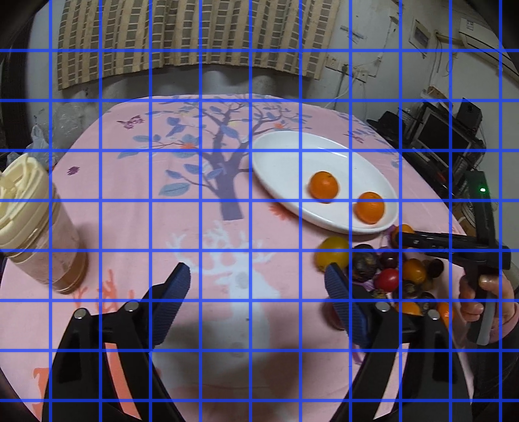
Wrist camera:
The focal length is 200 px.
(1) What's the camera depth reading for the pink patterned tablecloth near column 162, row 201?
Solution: Around 23.0 cm
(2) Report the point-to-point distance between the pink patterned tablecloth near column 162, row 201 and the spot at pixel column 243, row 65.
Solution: Around 89.2 cm
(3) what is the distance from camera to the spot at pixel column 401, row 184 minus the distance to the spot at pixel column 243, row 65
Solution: Around -39.9 cm
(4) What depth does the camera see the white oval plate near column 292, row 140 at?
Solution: Around 37.0 cm
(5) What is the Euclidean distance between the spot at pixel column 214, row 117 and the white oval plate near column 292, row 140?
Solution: Around 18.9 cm
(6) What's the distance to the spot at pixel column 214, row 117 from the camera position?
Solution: Around 41.6 cm
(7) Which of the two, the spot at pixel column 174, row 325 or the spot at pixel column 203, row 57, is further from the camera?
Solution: The spot at pixel column 203, row 57
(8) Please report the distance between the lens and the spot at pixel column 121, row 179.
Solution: Around 24.0 cm
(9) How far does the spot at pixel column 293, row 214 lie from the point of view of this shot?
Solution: Around 24.3 cm
